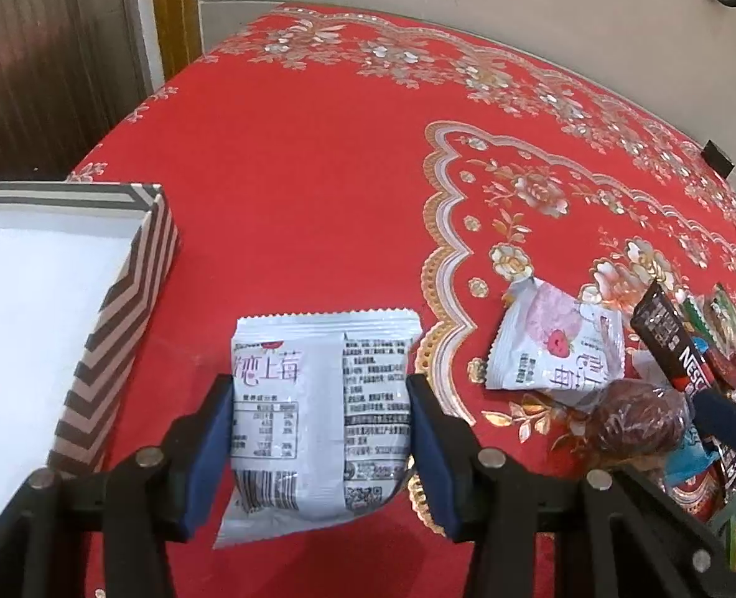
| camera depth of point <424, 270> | 18.6 centimeters |
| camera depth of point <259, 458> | 9.7 centimeters |
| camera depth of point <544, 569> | 11.6 centimeters |
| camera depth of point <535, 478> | 7.7 centimeters |
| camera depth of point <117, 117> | 43.2 centimeters |
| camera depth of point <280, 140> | 22.5 centimeters |
